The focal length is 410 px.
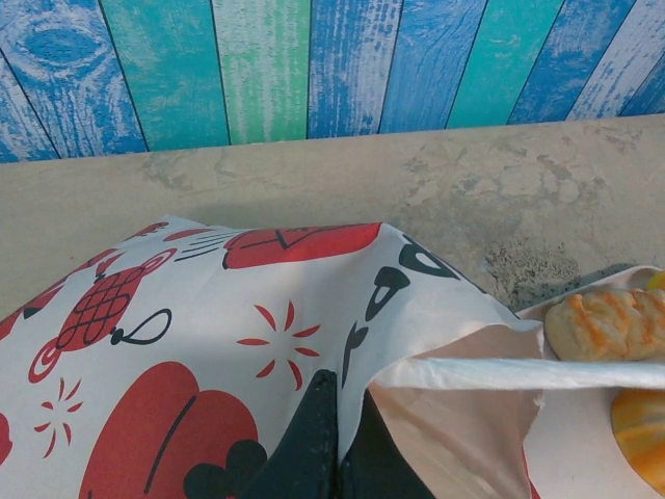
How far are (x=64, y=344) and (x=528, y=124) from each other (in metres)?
0.582

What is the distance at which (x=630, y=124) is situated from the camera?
0.574 meters

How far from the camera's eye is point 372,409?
72 mm

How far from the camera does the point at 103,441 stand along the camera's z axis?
0.123m

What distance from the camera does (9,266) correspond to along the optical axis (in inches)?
13.96

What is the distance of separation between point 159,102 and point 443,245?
1.106ft

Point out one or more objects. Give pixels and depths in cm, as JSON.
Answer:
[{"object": "paper bag", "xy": [208, 322], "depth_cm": 14.3}]

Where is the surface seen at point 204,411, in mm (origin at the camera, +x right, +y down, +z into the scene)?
(-40, 49, 123)

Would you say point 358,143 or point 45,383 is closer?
point 45,383

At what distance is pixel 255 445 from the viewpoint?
0.113 meters

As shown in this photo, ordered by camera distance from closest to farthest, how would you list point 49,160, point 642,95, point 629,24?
1. point 49,160
2. point 629,24
3. point 642,95

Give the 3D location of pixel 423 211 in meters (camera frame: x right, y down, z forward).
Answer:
(0.096, -0.041, 0.436)

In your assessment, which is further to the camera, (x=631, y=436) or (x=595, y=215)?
(x=595, y=215)

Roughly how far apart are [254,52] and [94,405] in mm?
383

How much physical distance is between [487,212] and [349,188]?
154 mm

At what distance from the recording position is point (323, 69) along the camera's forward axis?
44.7cm

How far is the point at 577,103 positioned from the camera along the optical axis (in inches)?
22.27

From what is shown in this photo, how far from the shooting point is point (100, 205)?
15.92 inches
